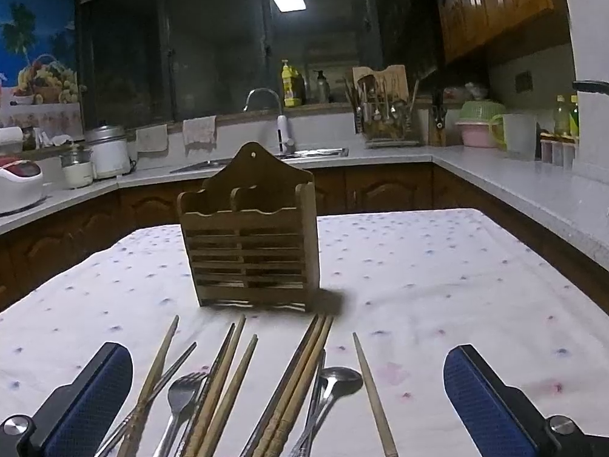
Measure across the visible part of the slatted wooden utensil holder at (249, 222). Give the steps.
True size: about 18.8 cm
Opposite edges: (243, 146), (252, 303)
Size in the image = sqrt((252 - 243)^2 + (303 - 146)^2) = 157 px
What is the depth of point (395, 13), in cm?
185.7
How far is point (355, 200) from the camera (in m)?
1.494
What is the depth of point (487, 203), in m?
0.787
